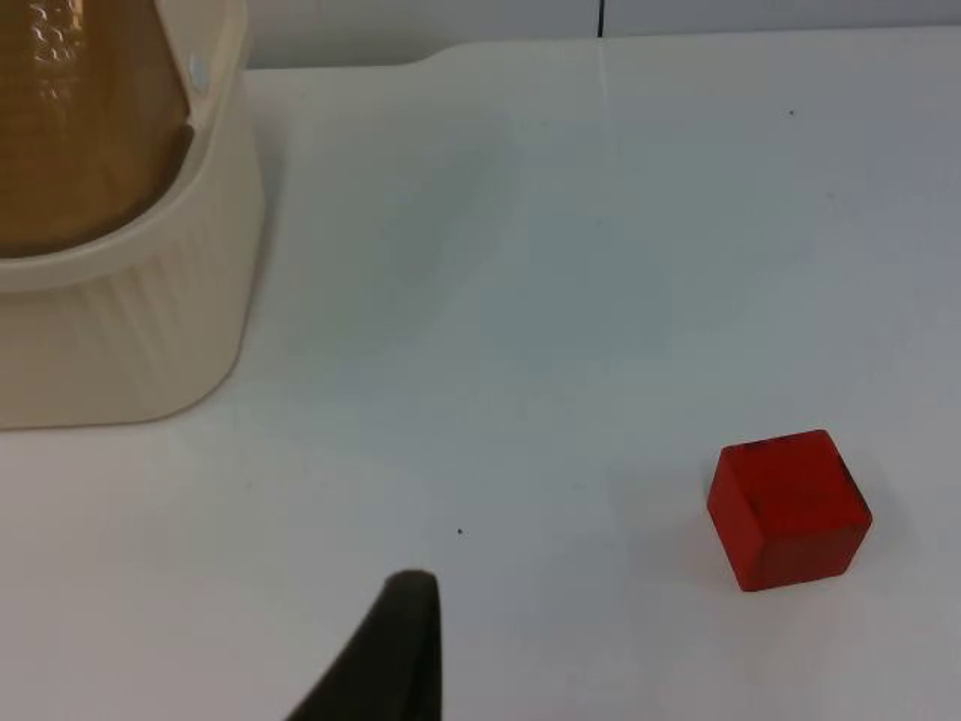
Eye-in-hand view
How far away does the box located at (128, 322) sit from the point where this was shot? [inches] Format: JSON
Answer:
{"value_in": 16.6}
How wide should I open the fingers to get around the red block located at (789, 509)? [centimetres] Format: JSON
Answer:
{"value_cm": 6.7}
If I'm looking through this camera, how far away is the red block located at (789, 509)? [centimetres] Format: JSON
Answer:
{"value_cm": 37.2}
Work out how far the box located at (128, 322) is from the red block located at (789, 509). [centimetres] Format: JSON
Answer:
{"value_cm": 30.0}
